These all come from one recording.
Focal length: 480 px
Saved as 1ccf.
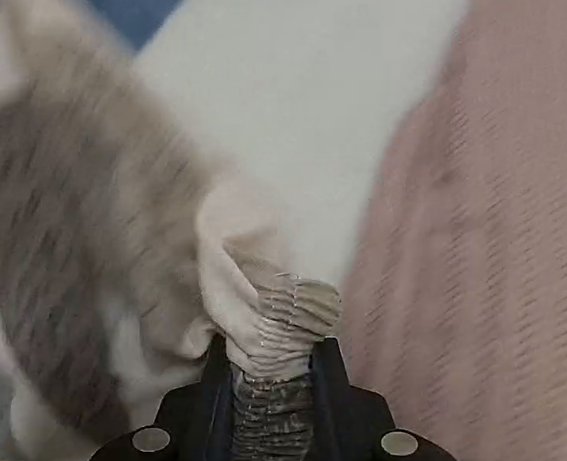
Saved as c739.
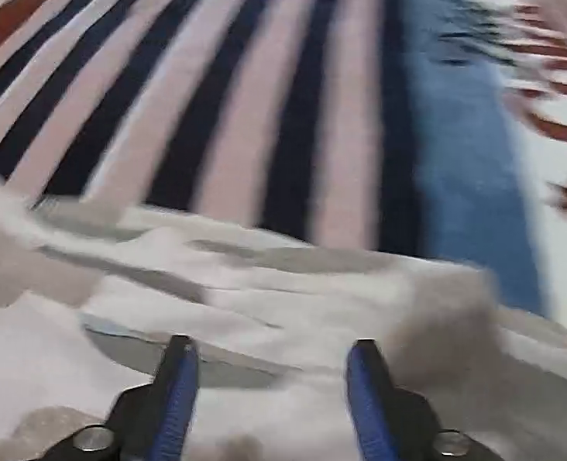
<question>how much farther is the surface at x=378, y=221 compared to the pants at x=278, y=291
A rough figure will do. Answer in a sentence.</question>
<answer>The distance from the camera to the surface at x=378, y=221 minus the distance to the pants at x=278, y=291 comes out to 4cm.</answer>
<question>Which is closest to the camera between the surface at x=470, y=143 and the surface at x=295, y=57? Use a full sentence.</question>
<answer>Between the surface at x=470, y=143 and the surface at x=295, y=57, the lens is nearest to the surface at x=470, y=143.</answer>
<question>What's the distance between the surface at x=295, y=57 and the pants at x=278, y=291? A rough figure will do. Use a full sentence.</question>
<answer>As the crow flies, the surface at x=295, y=57 to the pants at x=278, y=291 is 22cm.</answer>
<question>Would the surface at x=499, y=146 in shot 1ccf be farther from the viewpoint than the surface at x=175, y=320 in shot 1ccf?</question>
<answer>Yes</answer>
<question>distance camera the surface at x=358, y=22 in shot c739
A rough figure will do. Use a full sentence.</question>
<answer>The surface at x=358, y=22 in shot c739 is at a depth of 40cm.</answer>
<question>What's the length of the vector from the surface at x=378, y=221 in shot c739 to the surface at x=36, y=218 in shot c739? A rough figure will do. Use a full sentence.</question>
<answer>From the surface at x=378, y=221 in shot c739 to the surface at x=36, y=218 in shot c739 it is 20cm.</answer>
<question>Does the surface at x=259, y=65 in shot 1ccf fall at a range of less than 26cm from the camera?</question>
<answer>Yes</answer>
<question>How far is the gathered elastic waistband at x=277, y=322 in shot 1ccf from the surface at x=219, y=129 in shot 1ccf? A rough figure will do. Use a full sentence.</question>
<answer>The distance from the gathered elastic waistband at x=277, y=322 in shot 1ccf to the surface at x=219, y=129 in shot 1ccf is 8cm.</answer>
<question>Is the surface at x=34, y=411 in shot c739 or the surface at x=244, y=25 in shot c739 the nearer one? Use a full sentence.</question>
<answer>In the depth comparison of the surface at x=34, y=411 in shot c739 and the surface at x=244, y=25 in shot c739, the closer one is the surface at x=34, y=411 in shot c739.</answer>
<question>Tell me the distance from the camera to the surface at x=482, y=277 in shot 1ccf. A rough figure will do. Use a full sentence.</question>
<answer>The range from the camera to the surface at x=482, y=277 in shot 1ccf is 14cm.</answer>
